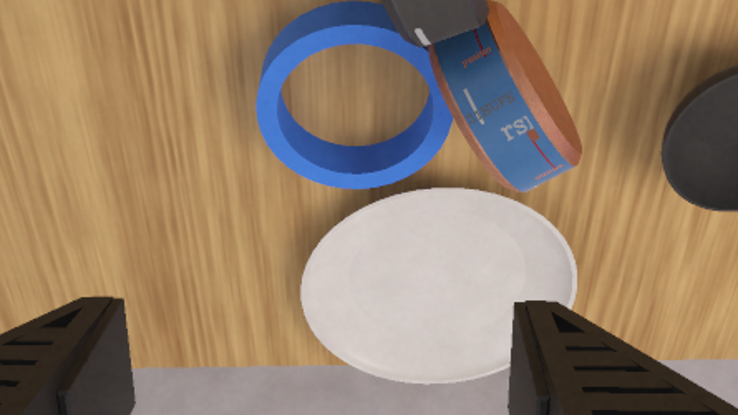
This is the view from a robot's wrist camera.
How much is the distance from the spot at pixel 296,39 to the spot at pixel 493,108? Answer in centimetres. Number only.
10.1
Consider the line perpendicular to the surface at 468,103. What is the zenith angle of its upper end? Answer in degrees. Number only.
39
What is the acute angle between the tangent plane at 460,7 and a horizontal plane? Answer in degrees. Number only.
23
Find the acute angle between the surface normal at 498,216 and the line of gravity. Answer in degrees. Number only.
21
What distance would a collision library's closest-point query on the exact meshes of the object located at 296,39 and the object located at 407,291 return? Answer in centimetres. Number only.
1.5
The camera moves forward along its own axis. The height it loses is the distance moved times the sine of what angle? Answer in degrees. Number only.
49
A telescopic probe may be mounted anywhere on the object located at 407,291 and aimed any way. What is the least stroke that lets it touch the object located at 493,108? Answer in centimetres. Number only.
4.2
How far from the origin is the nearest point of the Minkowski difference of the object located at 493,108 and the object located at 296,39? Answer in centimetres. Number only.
0.3
